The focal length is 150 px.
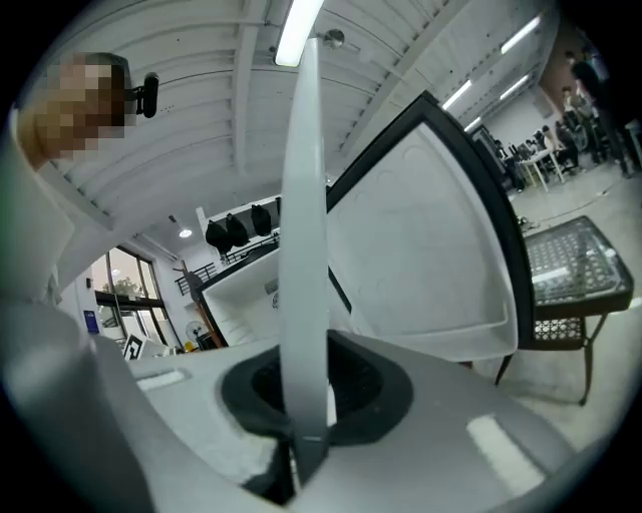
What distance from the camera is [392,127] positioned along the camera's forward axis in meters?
0.18

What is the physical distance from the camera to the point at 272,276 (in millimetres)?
634

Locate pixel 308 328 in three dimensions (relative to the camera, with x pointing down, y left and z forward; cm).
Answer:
(3.6, 0.7, 7.2)

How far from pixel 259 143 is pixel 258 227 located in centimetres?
139.0

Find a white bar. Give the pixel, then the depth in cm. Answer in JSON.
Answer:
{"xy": [304, 221], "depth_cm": 8.0}

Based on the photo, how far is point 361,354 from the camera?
0.07 meters

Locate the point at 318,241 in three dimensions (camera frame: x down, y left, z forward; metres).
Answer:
(-0.008, 0.002, 0.079)

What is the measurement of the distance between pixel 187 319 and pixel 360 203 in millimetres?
7030

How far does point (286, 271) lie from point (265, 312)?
61.5cm

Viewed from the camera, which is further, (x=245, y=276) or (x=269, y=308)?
(x=269, y=308)

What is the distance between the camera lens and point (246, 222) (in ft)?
3.75

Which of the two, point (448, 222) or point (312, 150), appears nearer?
point (312, 150)

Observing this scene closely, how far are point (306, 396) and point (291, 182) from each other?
0.397 feet

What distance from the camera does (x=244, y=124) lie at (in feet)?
3.78

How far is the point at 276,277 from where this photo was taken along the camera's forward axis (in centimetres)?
63.6

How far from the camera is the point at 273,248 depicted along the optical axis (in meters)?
0.45

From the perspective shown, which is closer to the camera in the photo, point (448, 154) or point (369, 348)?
point (369, 348)

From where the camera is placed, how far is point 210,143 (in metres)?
1.24
